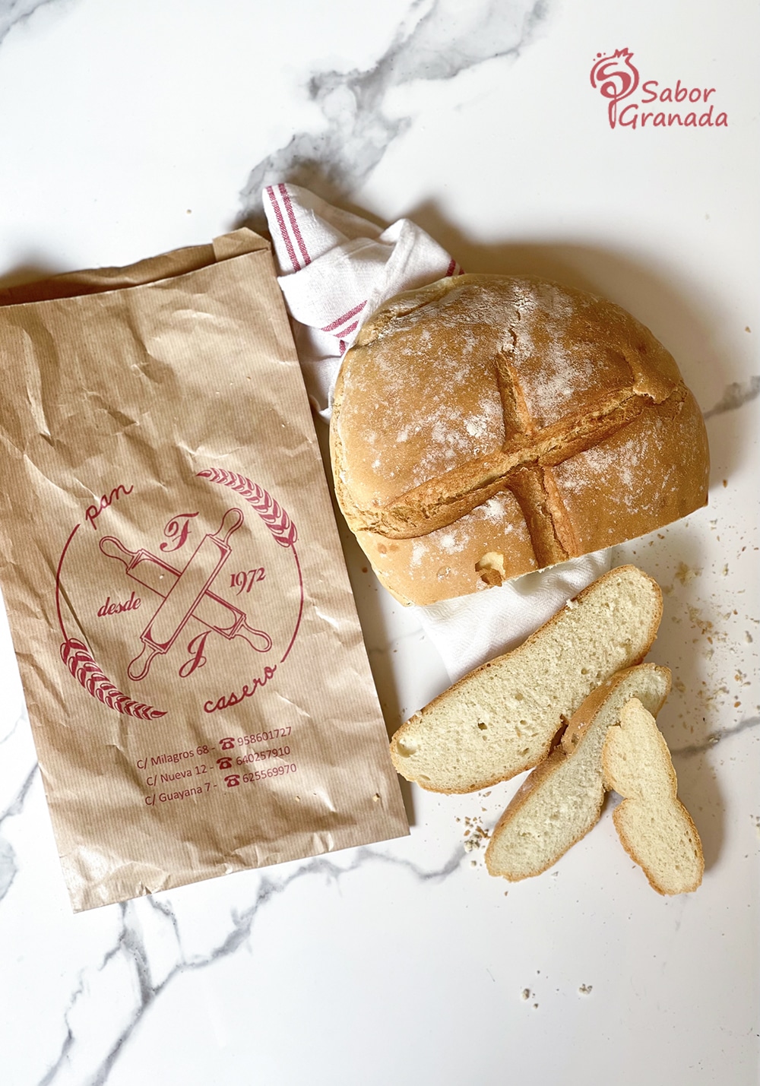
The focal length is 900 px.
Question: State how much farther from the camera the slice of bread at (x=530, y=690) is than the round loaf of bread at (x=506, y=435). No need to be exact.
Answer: It's 0.08 metres deeper.

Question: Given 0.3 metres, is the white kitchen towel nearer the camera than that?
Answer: no

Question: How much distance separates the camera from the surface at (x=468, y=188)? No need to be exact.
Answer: The depth is 0.61 metres.

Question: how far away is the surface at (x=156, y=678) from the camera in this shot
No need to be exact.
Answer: It's 0.57 metres away.

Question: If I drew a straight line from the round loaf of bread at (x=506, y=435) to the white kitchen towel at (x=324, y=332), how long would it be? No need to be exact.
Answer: Best guess: 0.15 metres.

